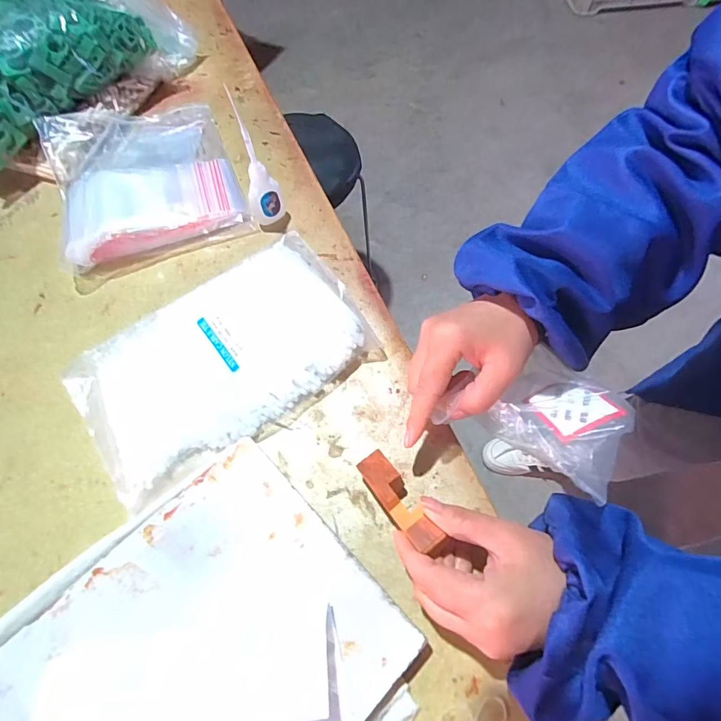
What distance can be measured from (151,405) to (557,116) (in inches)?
69.80

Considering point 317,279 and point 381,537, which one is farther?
point 317,279

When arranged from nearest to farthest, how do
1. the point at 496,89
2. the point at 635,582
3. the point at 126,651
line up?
the point at 635,582 < the point at 126,651 < the point at 496,89

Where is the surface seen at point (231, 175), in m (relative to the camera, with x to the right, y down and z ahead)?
(-0.142, -0.204, 0.468)

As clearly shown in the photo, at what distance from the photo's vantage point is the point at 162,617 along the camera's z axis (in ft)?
0.862

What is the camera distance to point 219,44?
1.994 ft

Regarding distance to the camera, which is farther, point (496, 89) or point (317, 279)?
point (496, 89)

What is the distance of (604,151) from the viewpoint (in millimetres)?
297

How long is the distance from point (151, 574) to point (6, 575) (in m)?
0.122

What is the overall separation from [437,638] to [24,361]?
1.343 feet

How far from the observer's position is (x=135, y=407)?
1.163 feet

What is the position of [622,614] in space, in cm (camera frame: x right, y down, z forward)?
(13.1, 12.7, 21.3)

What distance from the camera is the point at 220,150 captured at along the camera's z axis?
0.496 meters

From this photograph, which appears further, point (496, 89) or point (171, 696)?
point (496, 89)

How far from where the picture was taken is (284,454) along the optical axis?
0.333 m

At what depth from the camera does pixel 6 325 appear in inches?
15.74

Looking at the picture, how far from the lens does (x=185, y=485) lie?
31.0 centimetres

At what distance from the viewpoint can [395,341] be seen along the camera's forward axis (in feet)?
1.208

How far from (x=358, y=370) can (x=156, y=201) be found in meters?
0.271

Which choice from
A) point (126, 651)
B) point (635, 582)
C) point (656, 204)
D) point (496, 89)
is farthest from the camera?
point (496, 89)

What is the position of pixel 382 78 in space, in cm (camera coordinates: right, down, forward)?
(8.9, -114.5, 172.3)

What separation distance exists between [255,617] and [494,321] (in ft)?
0.791

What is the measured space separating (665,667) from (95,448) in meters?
0.393
